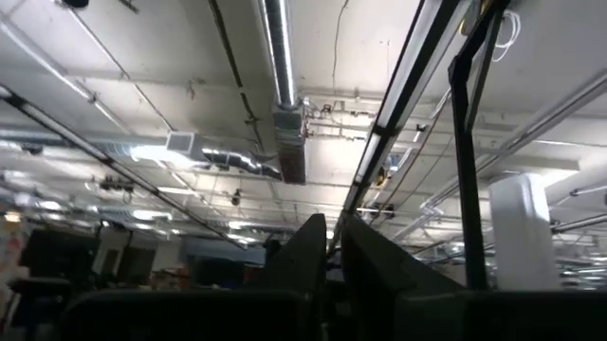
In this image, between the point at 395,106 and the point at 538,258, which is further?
the point at 538,258

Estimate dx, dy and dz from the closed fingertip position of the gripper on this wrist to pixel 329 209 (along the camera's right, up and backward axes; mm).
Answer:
(337, -524, -4478)

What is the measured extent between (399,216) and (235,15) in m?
3.351

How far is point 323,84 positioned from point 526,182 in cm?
252.7

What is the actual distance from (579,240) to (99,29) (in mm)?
5896

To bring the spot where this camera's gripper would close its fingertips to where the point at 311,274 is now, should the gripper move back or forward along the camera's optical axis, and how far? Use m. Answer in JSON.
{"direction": "back", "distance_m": 0.045}

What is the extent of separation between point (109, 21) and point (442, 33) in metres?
2.119

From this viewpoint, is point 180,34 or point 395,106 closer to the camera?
point 395,106

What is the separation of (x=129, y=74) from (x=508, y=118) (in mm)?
3108

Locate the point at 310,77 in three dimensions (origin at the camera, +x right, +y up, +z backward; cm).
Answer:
(3.3, 73.3, -233.9)

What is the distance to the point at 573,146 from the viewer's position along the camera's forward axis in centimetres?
267.8

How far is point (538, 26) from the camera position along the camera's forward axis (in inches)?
68.17

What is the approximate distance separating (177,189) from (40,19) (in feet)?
9.224

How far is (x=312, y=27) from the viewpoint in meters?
1.961

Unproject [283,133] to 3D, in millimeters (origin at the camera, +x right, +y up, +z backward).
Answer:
(-195, 339, -2589)

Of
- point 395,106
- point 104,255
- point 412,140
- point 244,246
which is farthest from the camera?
point 244,246

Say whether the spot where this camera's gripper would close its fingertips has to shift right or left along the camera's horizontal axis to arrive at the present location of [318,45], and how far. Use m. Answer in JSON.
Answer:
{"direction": "right", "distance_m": 0.071}

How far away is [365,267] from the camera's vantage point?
7.3 centimetres

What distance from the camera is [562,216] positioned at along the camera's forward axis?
3.801 meters

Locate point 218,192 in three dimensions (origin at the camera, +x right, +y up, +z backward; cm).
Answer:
(-129.9, -28.8, -455.7)

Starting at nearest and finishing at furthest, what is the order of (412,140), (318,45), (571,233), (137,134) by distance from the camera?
(318,45) < (412,140) < (137,134) < (571,233)

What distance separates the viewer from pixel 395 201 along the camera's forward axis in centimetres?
398.1

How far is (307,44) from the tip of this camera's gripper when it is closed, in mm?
2161

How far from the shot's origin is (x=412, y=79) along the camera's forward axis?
1659 mm

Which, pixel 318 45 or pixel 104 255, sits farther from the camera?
pixel 104 255

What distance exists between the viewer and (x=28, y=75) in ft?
8.579

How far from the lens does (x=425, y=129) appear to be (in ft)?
8.673
